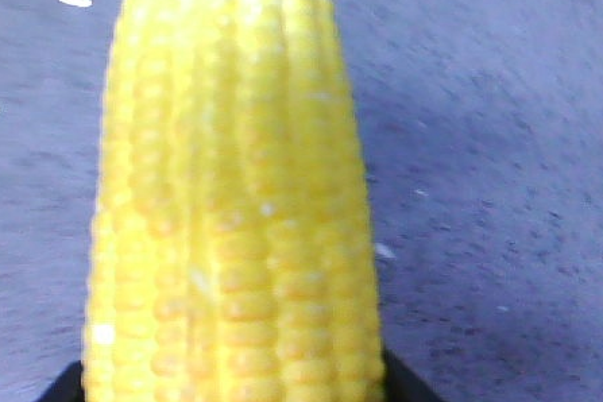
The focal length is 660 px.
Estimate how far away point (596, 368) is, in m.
0.23
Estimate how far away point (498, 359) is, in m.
0.23
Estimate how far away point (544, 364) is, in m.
0.23
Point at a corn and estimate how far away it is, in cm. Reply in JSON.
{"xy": [234, 363], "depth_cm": 8.4}
